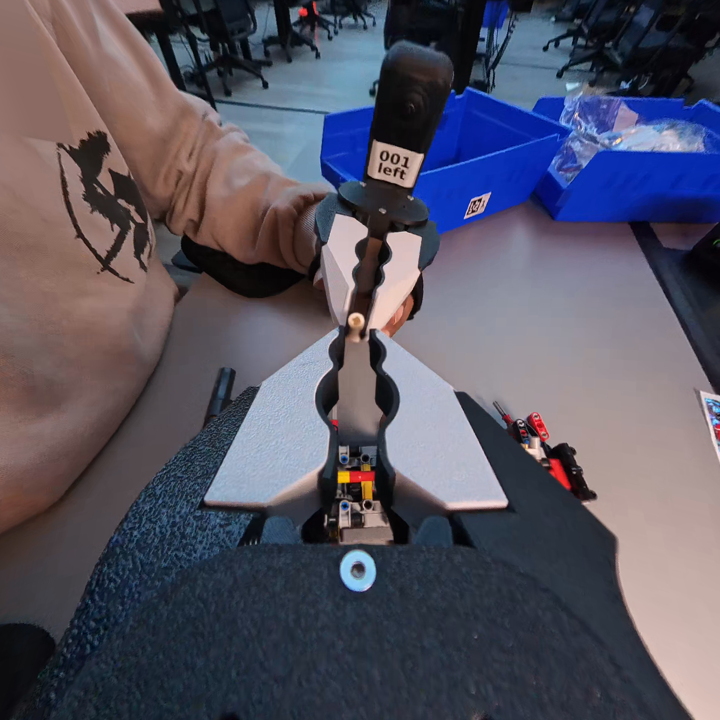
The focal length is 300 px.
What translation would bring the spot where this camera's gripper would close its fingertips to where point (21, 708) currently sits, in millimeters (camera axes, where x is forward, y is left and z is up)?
(6, 178, -198)

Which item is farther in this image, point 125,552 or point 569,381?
point 569,381

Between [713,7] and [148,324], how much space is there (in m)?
3.901

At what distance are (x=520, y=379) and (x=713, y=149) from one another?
57.1cm

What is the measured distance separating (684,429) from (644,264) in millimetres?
258

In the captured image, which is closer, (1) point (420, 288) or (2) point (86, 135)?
(1) point (420, 288)

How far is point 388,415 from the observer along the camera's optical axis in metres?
0.102

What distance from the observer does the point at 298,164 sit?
1.853 ft

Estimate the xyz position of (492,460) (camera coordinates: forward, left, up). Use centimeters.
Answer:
(7.3, -3.2, -2.4)

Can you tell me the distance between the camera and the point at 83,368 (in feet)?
0.793

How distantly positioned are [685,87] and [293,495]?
5362 mm

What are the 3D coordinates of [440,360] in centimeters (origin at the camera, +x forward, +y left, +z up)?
(31.5, -8.4, 0.0)

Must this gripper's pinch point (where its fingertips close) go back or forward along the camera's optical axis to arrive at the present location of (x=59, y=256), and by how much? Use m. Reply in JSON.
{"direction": "forward", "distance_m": 0.075}

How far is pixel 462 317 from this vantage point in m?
0.352

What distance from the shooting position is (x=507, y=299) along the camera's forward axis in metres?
0.370

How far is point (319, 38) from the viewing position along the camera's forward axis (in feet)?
13.631

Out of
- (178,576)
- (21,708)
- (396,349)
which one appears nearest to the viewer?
(178,576)

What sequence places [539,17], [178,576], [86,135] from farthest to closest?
1. [539,17]
2. [86,135]
3. [178,576]

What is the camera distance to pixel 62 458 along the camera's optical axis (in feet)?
0.751

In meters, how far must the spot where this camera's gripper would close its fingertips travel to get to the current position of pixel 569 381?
0.262

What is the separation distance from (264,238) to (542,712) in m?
0.377

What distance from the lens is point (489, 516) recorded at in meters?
0.062

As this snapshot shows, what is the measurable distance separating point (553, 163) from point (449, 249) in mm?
274

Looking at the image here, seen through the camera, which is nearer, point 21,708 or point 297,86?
point 21,708

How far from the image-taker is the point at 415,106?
0.192m

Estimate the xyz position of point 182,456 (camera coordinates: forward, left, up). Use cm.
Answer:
(7.3, 4.3, -2.3)

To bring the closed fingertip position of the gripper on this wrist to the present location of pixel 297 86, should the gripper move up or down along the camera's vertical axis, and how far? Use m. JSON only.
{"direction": "up", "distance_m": 2.718}
